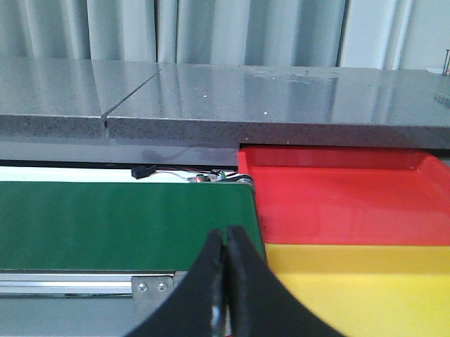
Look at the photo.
The smooth yellow tray @ 369,291 sits toward which compass direction, west or east, if this photo was taken with the camera level and looking north?
=> east
If the photo were flipped vertically, which side would the smooth yellow tray @ 369,291 be on, left or right?
=> right
